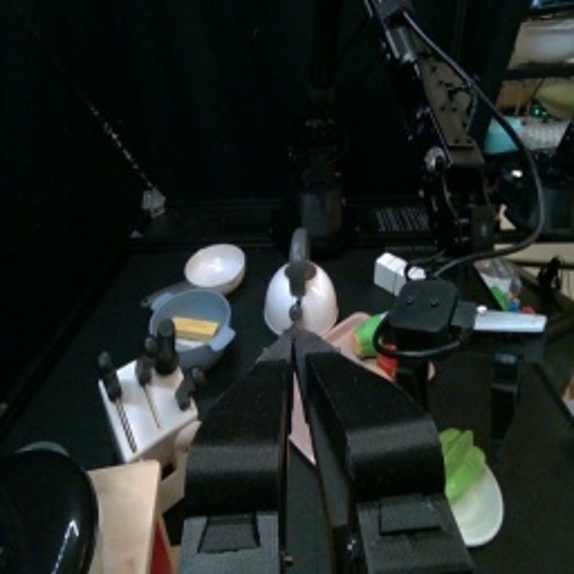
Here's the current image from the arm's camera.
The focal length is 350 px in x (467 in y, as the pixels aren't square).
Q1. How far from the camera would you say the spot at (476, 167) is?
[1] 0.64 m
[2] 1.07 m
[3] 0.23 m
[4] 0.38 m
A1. [4] 0.38 m

